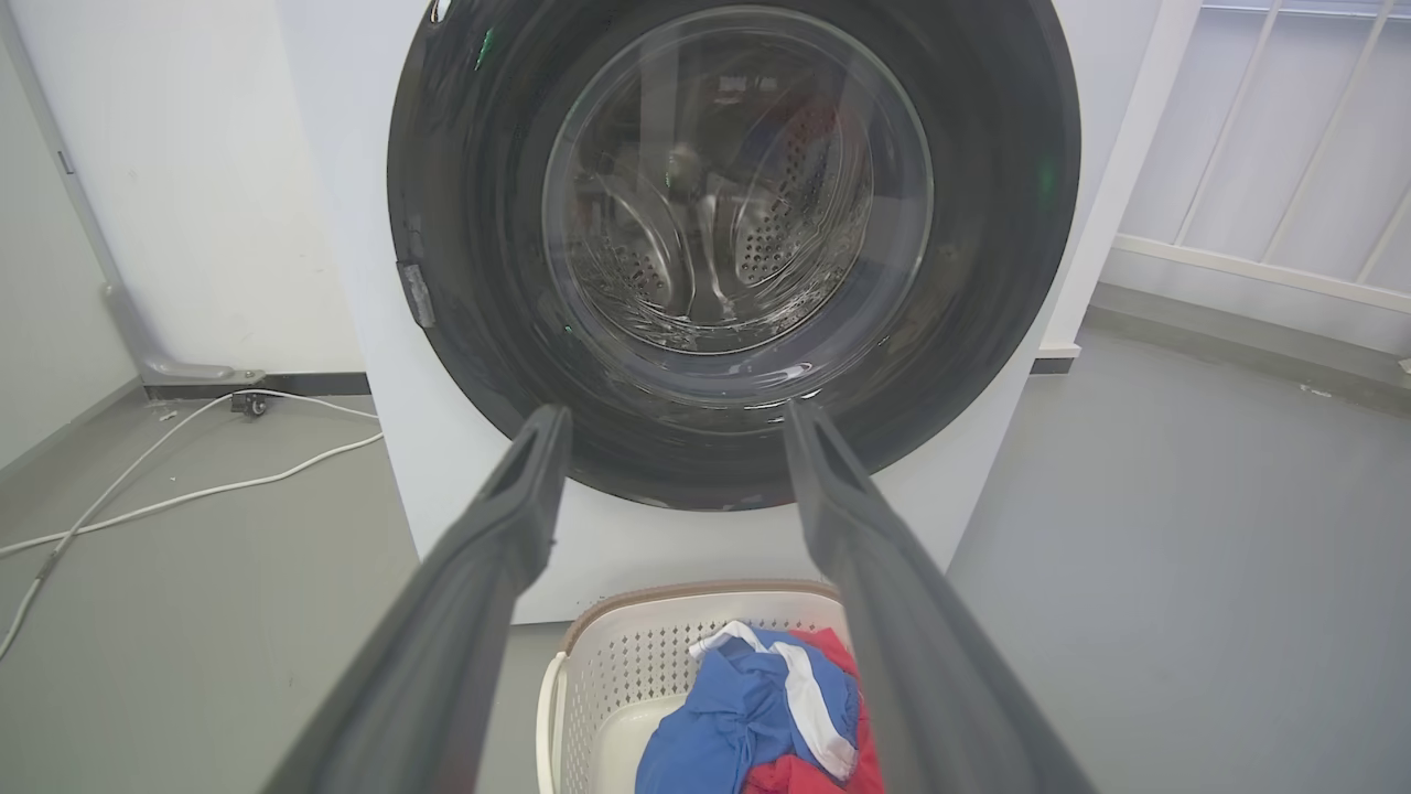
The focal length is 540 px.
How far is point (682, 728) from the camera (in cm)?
50.1
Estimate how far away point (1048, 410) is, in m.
1.13
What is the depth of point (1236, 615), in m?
0.69
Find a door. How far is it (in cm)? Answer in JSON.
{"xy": [672, 415], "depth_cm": 48.5}
